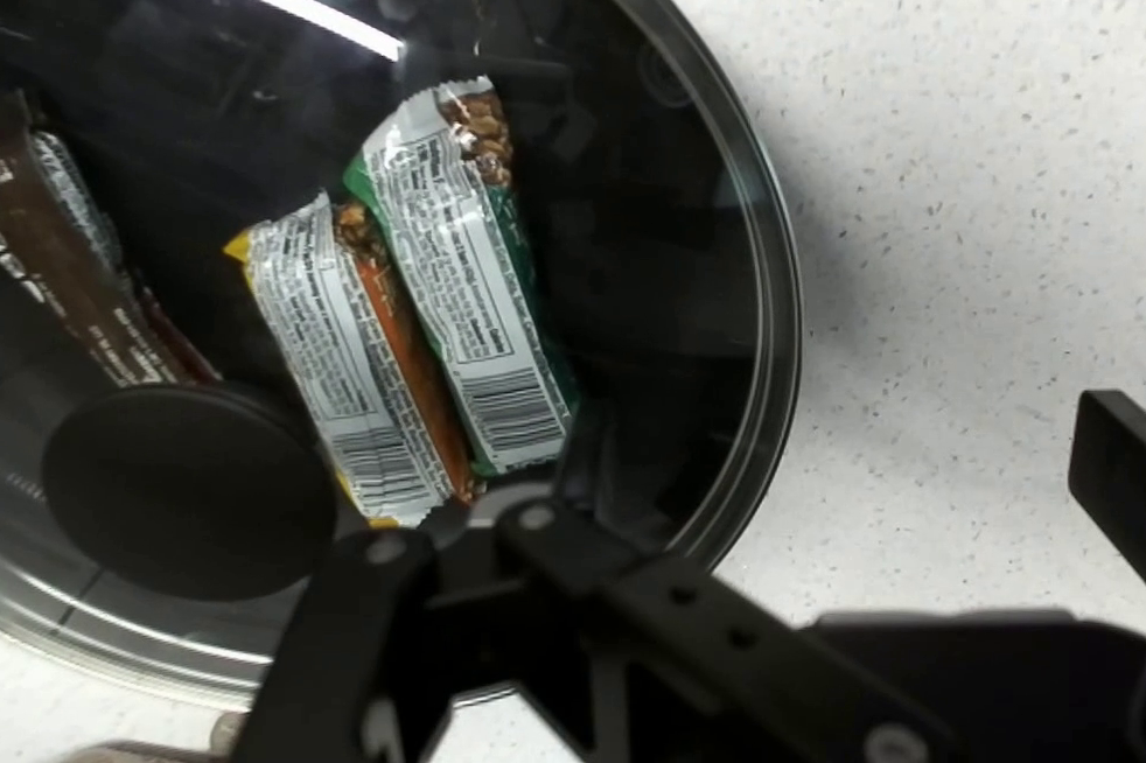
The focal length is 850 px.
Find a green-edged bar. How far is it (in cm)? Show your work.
Location: (461, 285)
Opposite edges: (409, 95), (521, 468)
Apparent size = √((521 − 409)² + (468 − 95)²) = 389 px
Real size ≈ 12.6 cm
Distance = focal length × real size ÷ apparent size = 850 × 12.6 ÷ 389 = 27.5 cm
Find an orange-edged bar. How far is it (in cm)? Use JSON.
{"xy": [350, 378], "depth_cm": 26.7}
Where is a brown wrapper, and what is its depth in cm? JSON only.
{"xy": [41, 238], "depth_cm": 24.0}
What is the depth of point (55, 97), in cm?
24.8
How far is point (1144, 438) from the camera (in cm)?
13.8
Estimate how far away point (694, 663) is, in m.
0.081
